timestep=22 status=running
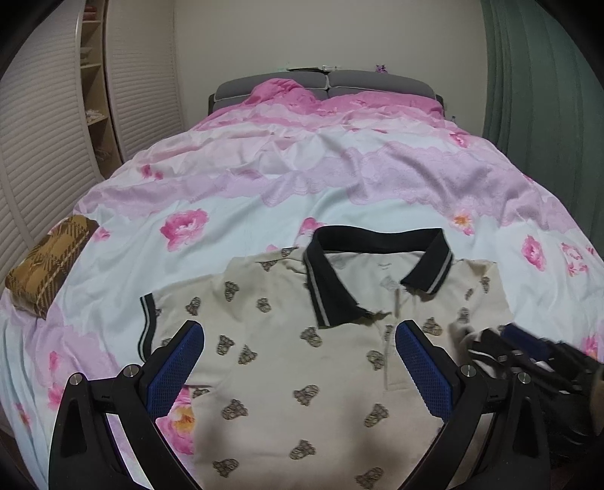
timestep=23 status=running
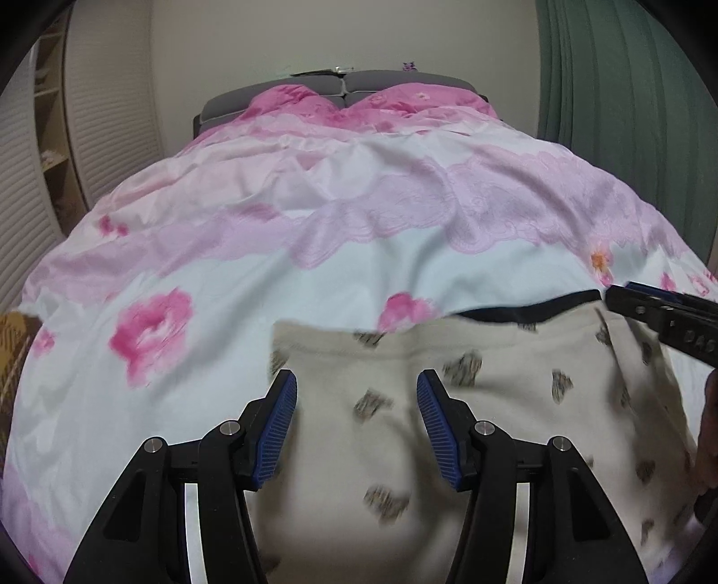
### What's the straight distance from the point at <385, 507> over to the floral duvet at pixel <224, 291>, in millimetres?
The Euclidean distance from the point at <385, 507> to the floral duvet at pixel <224, 291> measures 165 mm.

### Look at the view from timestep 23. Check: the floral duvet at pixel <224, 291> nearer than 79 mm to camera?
Nope

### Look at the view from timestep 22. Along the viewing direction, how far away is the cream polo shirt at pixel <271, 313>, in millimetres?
The cream polo shirt at pixel <271, 313> appears at a camera distance of 231 mm.

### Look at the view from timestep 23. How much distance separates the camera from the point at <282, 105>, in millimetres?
The depth of the point at <282, 105> is 875 mm.

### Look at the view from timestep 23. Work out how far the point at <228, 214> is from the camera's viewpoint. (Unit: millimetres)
Judging by eye, the point at <228, 214> is 287 mm from the camera.

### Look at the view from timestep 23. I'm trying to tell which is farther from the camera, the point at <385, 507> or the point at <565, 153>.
Between the point at <565, 153> and the point at <385, 507>, the one that lies farther from the camera is the point at <565, 153>.

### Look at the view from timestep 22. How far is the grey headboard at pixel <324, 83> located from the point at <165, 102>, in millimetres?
Between the grey headboard at pixel <324, 83> and the point at <165, 102>, the distance is 1366 mm.

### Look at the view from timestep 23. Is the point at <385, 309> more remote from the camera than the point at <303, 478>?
Yep

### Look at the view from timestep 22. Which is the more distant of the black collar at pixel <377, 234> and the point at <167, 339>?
Looking at the black collar at pixel <377, 234> and the point at <167, 339>, the one further back is the black collar at pixel <377, 234>.

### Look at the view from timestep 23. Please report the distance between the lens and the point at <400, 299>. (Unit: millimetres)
The range from the camera to the point at <400, 299> is 176 mm.

